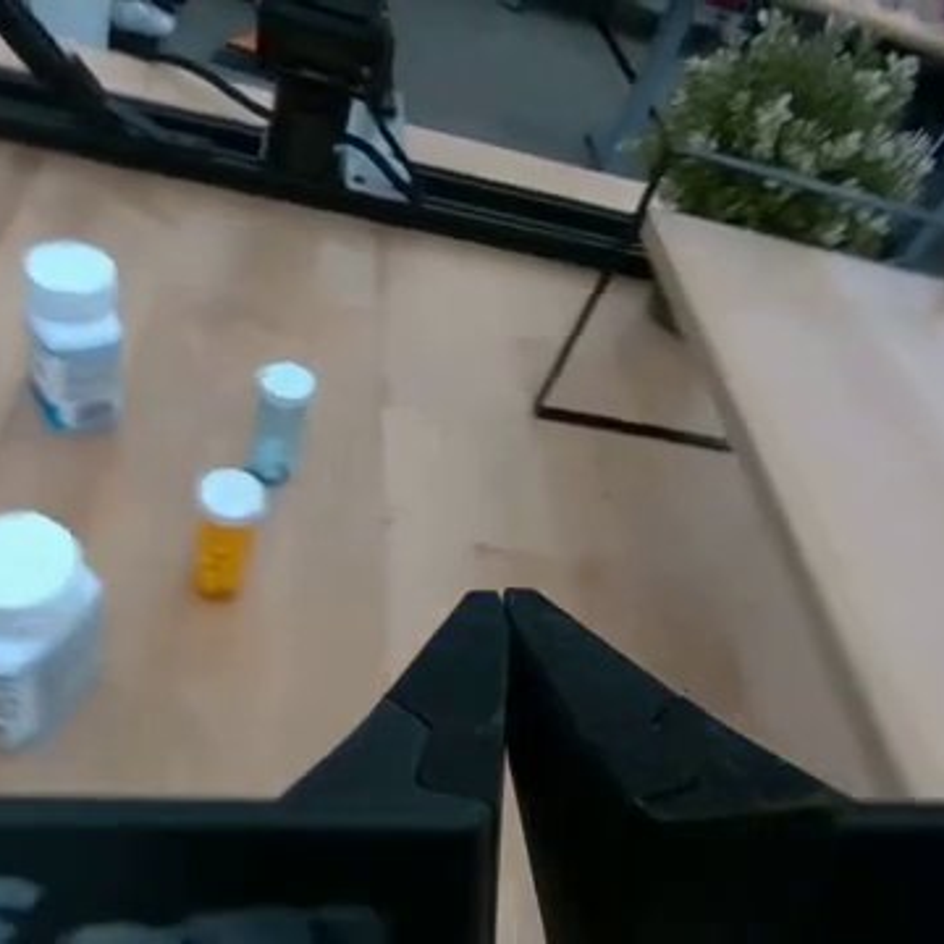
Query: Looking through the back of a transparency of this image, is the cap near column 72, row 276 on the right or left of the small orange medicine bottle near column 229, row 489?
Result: right
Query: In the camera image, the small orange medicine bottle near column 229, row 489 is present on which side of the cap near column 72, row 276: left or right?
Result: right
